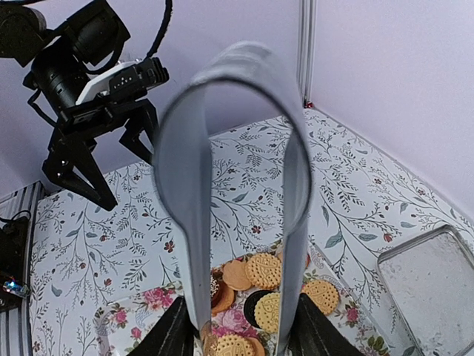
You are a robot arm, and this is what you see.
Query: how much distance between gripper fingers and the floral tray @ column 122, row 322
Tell me briefly.
Result: Approximately 0.247 m.
Query: Tool tip moves 0.29 m along its heading. Still short of the golden cookie @ column 323, row 293 afterwards? Reply YES or NO.
Result: NO.
Query: Compute the lateral displacement of the golden cookie @ column 323, row 293 from the center of the fingertips. Tell me briefly.
Result: For the golden cookie @ column 323, row 293: 0.099 m right.
